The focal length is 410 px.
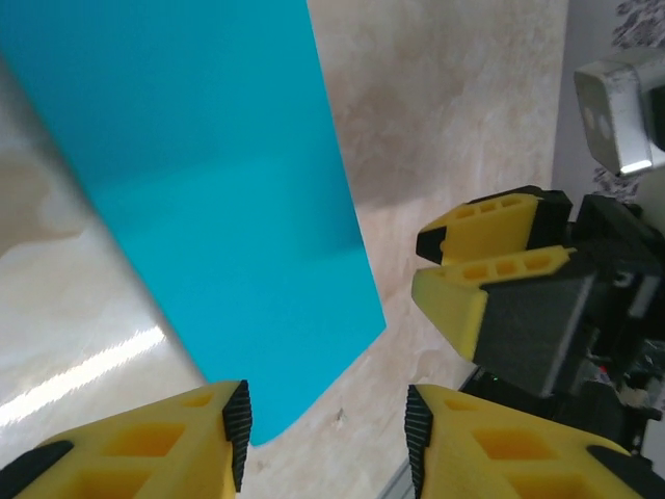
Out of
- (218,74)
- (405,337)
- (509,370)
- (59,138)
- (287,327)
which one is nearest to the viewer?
(59,138)

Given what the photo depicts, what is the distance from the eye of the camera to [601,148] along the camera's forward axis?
16.5 centimetres

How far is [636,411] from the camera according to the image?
0.355 metres

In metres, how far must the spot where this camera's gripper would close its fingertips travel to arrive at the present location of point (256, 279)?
0.086

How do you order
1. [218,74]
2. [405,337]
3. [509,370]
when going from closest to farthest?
[218,74] < [509,370] < [405,337]

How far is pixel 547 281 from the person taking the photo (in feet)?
0.475

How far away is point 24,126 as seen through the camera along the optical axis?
113mm

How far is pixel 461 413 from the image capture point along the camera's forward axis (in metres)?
0.074

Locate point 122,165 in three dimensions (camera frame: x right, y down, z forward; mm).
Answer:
(-65, -28, 129)

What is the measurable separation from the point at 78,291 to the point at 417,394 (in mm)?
111

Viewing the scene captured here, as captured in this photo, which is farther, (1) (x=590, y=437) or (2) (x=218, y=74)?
(2) (x=218, y=74)

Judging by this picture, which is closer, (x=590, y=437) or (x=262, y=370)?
(x=590, y=437)

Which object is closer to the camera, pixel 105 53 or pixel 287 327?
pixel 105 53

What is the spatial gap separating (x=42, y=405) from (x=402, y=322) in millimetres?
226

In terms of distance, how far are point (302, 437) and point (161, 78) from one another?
7.74 inches

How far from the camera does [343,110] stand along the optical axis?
212mm

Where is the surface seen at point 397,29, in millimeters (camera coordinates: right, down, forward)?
(41, -129, 234)

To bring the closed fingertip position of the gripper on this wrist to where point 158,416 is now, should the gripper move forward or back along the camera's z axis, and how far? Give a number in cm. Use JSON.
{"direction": "back", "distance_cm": 2.2}

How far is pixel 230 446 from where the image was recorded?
0.257ft

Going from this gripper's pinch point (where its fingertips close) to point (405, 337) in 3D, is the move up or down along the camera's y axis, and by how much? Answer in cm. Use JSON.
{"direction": "down", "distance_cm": 2.9}

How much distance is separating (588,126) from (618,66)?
30 millimetres

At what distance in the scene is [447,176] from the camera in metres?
0.314

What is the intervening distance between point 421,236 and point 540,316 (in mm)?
81

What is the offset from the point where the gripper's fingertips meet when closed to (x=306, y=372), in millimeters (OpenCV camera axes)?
(-11, 25, 110)

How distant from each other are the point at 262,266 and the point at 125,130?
0.072m

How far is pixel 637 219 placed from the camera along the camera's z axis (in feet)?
0.567

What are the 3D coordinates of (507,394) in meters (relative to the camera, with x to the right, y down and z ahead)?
(0.189, 0.147, 0.423)
